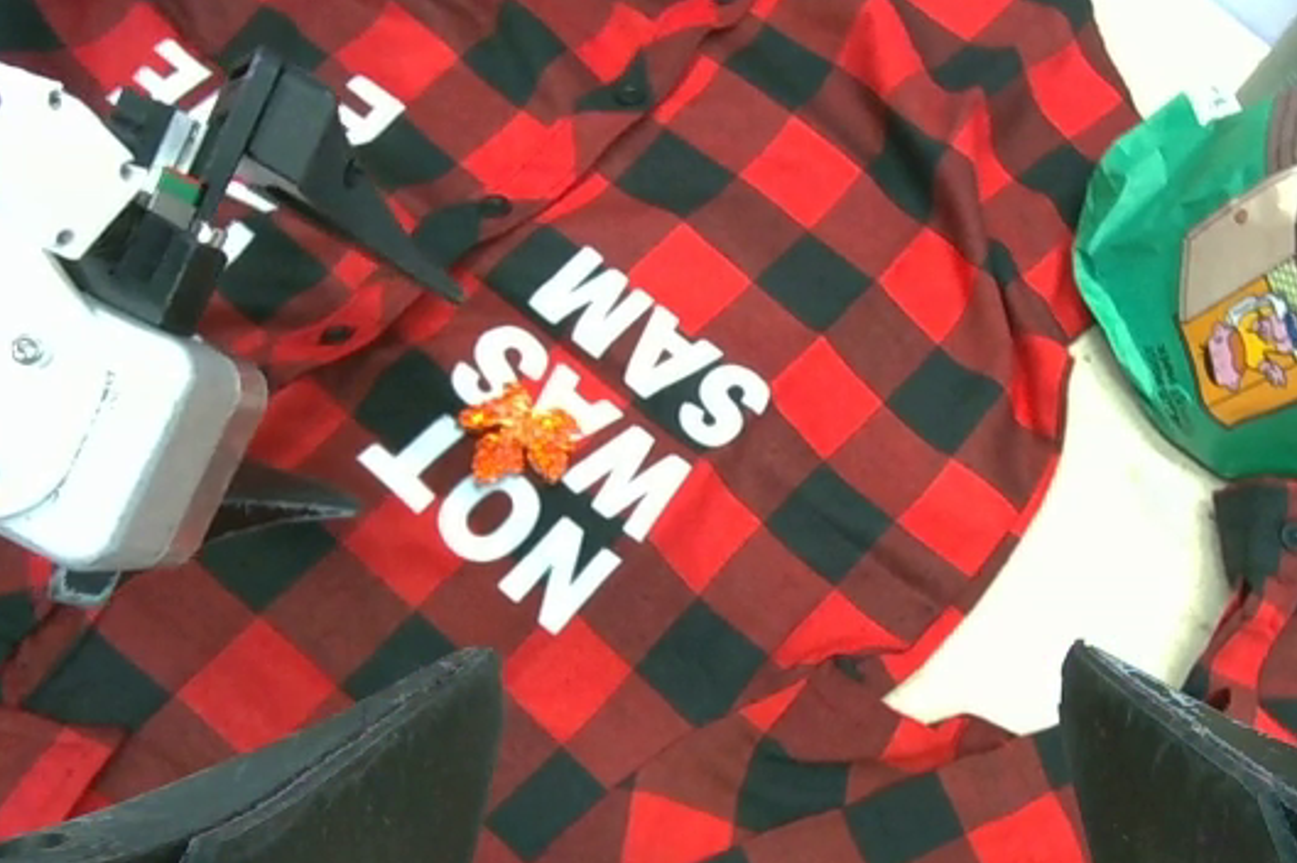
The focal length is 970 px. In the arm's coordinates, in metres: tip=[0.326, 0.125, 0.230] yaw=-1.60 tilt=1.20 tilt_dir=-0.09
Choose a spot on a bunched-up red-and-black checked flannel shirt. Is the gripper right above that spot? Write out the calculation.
Bunched-up red-and-black checked flannel shirt: at (749, 199)
Where the gripper would land: (699, 785)
Gap right in the picture ≈ 0.015 m
Gap up in the picture ≈ 0.248 m
Picture right, in the arm's axes = (cos(yaw), sin(yaw)) = (cos(-1.60), sin(-1.60)) = (-0.029, -1.000)
Picture up, in the arm's axes = (-sin(yaw), cos(yaw)) = (1.000, -0.029)
Move = gap right * picture right + gap up * picture up = 0.015 * (-0.029, -1.000) + 0.248 * (1.000, -0.029) = (0.248, -0.022) m
New position = tip + move = (0.326, 0.125) + (0.248, -0.022) = (0.574, 0.103) m
Distance to move = sqrt(0.248^2 + (-0.022)^2) = 0.249 m
Lined up (within 0.02 m)? 0.249 >= 0.02, so no
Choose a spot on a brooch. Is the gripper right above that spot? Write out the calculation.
Brooch: at (525, 437)
Where the gripper would land: (699, 785)
Gap right in the picture ≈ -0.071 m
Gap up in the picture ≈ 0.130 m
Picture right, in the arm's axes = (cos(yaw), sin(yaw)) = (cos(-1.60), sin(-1.60)) = (-0.029, -1.000)
Picture up, in the arm's axes = (-sin(yaw), cos(yaw)) = (1.000, -0.029)
Move = gap right * picture right + gap up * picture up = -0.071 * (-0.029, -1.000) + 0.130 * (1.000, -0.029) = (0.132, 0.067) m
New position = tip + move = (0.326, 0.125) + (0.132, 0.067) = (0.458, 0.192) m
Distance to move = sqrt(0.132^2 + 0.067^2) = 0.148 m
Lined up (within 0.02 m)? 0.148 >= 0.02, so no
